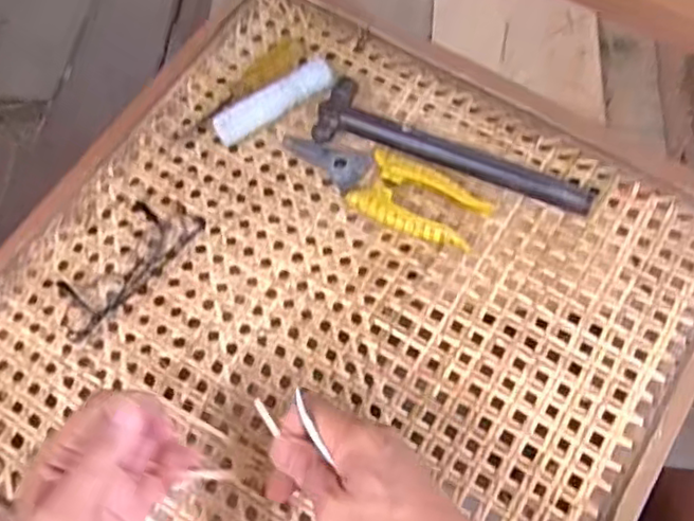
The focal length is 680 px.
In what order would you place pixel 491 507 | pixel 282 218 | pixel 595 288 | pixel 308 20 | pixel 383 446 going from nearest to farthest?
1. pixel 383 446
2. pixel 491 507
3. pixel 595 288
4. pixel 282 218
5. pixel 308 20

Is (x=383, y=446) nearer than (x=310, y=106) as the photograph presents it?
Yes

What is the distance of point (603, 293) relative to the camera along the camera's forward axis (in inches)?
18.70

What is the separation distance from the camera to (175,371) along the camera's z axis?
485 mm

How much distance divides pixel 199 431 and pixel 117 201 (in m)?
0.19

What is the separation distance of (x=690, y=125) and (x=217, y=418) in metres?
0.97

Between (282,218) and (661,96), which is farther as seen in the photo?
(661,96)

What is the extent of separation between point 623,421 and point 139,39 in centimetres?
114.5

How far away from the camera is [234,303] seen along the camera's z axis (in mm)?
500

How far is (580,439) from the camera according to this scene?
0.44m

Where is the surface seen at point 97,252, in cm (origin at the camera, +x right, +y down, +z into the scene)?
(-18.8, -0.6, 52.7)

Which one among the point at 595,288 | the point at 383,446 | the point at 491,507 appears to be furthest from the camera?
the point at 595,288

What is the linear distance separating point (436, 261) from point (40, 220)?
1.005ft

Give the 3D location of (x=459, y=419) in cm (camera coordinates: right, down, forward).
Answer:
(7.5, 10.6, 45.2)

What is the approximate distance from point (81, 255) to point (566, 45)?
0.90 meters

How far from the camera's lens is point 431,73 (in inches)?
22.36

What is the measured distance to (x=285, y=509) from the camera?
442mm

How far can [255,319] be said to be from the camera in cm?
49.3

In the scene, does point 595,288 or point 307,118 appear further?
point 307,118

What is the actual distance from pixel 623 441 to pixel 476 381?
0.10 m

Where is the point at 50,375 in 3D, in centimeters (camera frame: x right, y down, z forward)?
(-20.9, 8.1, 49.4)

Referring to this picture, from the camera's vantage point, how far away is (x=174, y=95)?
22.66 inches

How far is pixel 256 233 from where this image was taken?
52.0 centimetres
